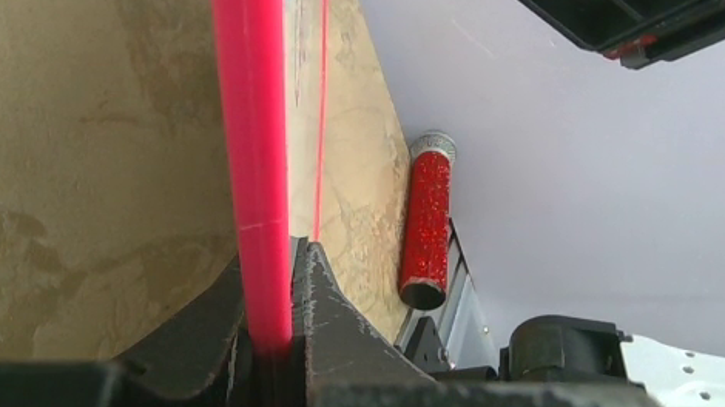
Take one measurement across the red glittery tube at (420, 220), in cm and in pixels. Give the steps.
True size ~ 4.2 cm
Endpoints: (405, 219), (449, 222)
Apparent size = sqrt((449 - 405)**2 + (222 - 219)**2) = 44 px
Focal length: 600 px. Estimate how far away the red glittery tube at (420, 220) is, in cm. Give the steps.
Depth = focal length * true size / apparent size = 600 * 4.2 / 44 = 57.3 cm
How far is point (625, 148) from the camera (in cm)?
62.3
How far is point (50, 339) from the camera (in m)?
0.20
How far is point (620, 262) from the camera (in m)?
0.67
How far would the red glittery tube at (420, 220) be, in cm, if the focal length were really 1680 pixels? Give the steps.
Depth = focal length * true size / apparent size = 1680 * 4.2 / 44 = 160.4 cm
